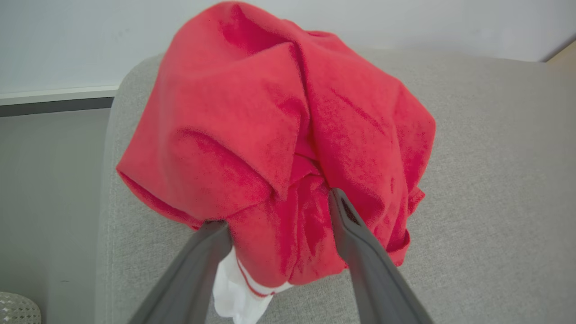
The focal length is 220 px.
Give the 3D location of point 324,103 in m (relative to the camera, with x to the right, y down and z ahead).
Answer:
(0.018, -0.035, 0.101)

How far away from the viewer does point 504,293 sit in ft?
0.510

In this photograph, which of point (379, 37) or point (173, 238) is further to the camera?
point (379, 37)

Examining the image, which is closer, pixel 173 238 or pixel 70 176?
pixel 173 238

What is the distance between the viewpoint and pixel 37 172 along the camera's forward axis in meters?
0.484

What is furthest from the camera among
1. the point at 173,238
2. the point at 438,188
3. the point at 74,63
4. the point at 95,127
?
the point at 95,127

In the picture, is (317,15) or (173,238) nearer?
(173,238)

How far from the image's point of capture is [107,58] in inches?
17.34

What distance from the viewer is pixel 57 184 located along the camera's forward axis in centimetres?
48.0

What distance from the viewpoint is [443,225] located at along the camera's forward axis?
0.174 m

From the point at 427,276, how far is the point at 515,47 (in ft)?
2.542

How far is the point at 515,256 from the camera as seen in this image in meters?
0.167

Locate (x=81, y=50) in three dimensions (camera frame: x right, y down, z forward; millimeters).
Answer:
(-402, -255, 413)

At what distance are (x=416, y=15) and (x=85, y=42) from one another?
679 mm

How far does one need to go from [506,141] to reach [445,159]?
8.3 centimetres

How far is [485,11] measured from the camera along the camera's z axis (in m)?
0.463

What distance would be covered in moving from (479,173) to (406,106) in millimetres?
136

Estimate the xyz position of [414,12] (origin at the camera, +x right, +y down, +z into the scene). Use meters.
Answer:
(0.276, -0.359, 0.456)

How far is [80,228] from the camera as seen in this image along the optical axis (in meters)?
0.438

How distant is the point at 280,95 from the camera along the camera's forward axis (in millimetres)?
93

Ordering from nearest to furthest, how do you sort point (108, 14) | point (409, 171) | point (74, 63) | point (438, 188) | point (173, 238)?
point (409, 171) → point (173, 238) → point (438, 188) → point (108, 14) → point (74, 63)

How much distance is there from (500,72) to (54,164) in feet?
2.819

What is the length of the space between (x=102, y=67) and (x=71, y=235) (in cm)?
35.5
